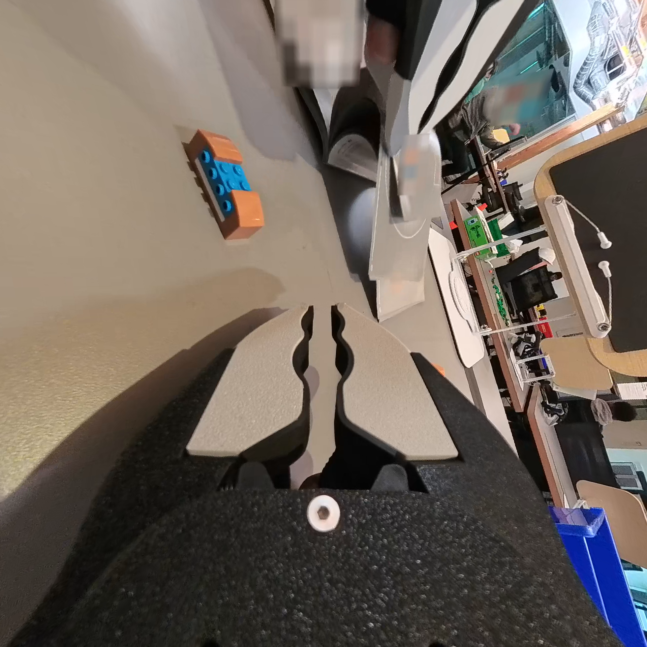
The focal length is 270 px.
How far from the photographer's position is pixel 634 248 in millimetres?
368

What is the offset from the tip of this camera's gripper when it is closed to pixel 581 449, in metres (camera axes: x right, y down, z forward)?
(1.721, 0.851, 1.669)

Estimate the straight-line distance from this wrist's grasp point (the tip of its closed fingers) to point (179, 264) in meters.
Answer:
0.070

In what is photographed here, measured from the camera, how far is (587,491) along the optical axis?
1.385 metres

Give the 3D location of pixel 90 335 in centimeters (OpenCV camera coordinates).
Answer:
(-7.8, 0.4, 9.0)

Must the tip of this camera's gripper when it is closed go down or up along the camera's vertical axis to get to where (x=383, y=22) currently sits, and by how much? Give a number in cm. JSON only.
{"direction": "up", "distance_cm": 15.0}

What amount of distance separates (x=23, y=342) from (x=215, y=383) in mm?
56

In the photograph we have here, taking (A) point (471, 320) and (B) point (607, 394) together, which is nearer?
(A) point (471, 320)

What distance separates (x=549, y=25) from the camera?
188.59 inches

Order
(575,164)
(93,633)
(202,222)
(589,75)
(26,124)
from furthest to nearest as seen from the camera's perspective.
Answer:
(589,75), (575,164), (202,222), (26,124), (93,633)

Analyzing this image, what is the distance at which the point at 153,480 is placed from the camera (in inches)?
2.28

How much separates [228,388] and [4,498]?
0.199 ft

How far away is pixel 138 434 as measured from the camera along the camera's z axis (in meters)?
0.093

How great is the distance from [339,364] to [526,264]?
272.6 cm

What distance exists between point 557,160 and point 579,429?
7.164 feet

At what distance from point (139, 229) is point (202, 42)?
14.1 cm

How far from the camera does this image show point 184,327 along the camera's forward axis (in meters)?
0.114

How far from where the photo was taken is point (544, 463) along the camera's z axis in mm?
1324

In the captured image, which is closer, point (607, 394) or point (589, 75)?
point (607, 394)

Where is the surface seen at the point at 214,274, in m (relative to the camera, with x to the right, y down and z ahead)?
(-0.053, -0.023, 0.131)

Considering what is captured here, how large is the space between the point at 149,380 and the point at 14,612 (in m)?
0.061

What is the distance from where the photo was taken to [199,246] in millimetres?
129

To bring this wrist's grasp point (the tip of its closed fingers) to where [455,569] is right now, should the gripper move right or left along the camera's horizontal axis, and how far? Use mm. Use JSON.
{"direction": "right", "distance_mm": 22}

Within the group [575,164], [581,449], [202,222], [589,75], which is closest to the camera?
[202,222]

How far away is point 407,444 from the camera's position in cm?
6.6

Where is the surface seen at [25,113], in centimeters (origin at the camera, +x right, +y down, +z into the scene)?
(-10.1, -7.1, 9.2)
